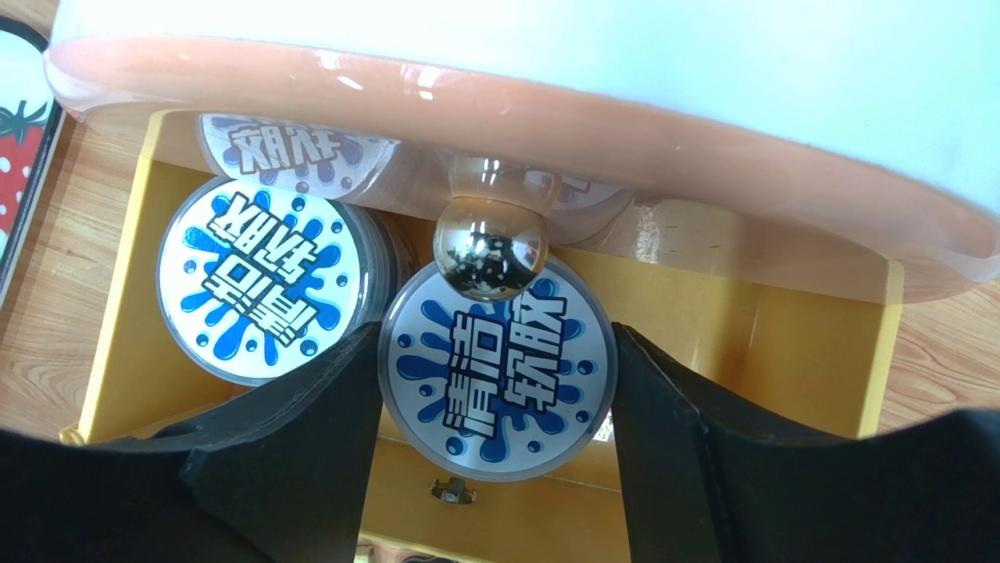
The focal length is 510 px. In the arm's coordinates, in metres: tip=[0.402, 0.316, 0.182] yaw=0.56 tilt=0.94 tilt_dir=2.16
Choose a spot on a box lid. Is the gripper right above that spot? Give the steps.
Box lid: pixel (704, 105)
Going straight down, the gripper lands at: (491, 337)
Gap right in the image ~ 0.030 m
Gap up in the image ~ 0.032 m
Image right, in the arm's axes = (cos(yaw), sin(yaw)) = (cos(0.56), sin(0.56)) = (0.847, 0.531)
Image up, in the arm's axes = (-sin(yaw), cos(yaw)) = (-0.531, 0.847)
Move = gap right * image right + gap up * image up = 0.030 * (0.847, 0.531) + 0.032 * (-0.531, 0.847) = (0.008, 0.043) m
Target = tip + move = (0.402, 0.316) + (0.008, 0.043) = (0.410, 0.359) m
Distance to move = sqrt(0.008**2 + 0.043**2) = 0.044 m
Lined up (within 0.02 m)? 0.044 >= 0.02, so no
